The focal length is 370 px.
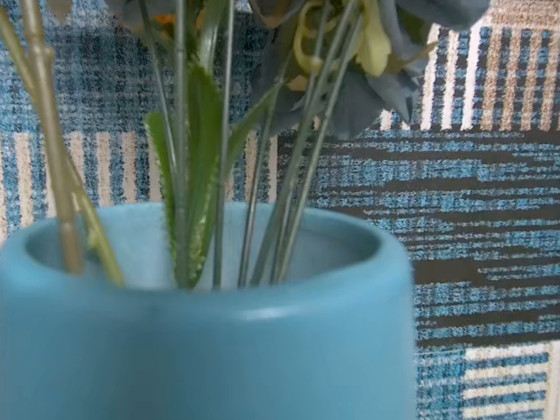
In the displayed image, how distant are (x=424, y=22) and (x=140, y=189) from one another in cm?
15.8

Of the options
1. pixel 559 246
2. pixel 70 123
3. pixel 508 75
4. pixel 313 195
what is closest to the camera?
pixel 70 123

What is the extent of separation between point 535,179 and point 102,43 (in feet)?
0.983

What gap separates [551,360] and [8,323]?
371mm

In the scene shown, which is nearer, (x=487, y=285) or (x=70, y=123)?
(x=70, y=123)

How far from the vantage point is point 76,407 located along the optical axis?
48mm

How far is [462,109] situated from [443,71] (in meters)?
0.027

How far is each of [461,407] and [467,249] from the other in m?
0.108

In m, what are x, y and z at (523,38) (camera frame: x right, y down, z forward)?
(0.154, -0.105, 0.282)

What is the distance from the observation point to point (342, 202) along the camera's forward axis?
0.837 feet

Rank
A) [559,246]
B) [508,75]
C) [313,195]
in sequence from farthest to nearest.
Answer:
[559,246] > [508,75] > [313,195]

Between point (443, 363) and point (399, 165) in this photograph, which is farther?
point (443, 363)

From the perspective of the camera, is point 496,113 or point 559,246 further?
point 559,246

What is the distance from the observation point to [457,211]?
0.284m

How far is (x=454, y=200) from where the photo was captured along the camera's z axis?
282 millimetres

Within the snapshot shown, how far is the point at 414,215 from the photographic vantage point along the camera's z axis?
10.76 inches

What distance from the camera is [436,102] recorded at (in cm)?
26.8

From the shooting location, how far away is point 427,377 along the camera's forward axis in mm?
290

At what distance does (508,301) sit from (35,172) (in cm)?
33.0

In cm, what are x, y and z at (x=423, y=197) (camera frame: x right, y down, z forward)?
(9.2, -0.8, 27.4)

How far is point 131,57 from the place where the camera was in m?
0.199

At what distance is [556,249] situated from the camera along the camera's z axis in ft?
1.031

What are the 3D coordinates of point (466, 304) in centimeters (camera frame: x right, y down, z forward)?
(12.6, 6.2, 29.5)
